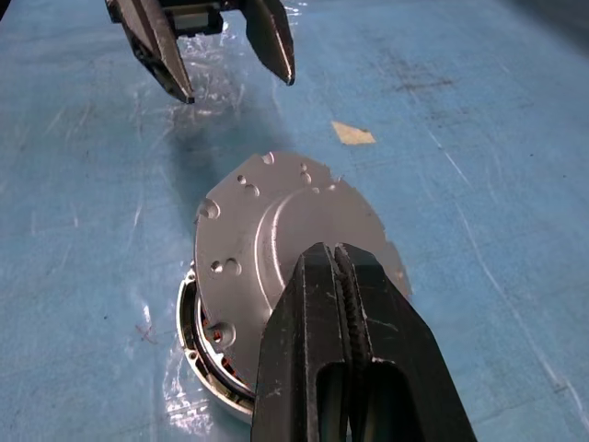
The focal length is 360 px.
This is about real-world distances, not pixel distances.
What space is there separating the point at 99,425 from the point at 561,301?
0.222 meters

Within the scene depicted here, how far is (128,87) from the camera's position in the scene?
29.6 cm

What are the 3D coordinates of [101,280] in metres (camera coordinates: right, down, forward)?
(-0.095, 0.030, 0.184)

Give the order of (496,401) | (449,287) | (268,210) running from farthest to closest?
(449,287)
(496,401)
(268,210)

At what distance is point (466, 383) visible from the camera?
158 mm

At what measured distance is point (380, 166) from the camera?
0.244 meters

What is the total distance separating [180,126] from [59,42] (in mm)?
184

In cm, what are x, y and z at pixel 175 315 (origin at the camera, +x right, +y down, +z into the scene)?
(-5.5, 4.5, 17.4)

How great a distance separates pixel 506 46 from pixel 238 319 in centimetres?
39.9

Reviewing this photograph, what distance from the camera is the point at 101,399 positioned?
0.150 meters

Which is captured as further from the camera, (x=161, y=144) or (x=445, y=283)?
(x=161, y=144)

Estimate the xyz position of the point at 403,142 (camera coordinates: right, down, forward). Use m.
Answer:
(0.082, -0.057, 0.260)

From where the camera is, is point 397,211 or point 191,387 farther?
point 397,211

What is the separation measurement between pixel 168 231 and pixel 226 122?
0.345ft

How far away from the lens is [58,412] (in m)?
0.146

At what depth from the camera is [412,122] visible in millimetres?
276

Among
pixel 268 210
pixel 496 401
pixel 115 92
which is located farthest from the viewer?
pixel 115 92

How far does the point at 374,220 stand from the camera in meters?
0.135

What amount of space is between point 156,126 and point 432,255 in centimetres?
20.6

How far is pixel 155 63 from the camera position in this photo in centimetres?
15.3

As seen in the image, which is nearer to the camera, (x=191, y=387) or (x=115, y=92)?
(x=191, y=387)

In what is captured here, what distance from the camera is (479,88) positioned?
308 mm

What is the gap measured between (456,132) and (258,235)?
8.69 inches
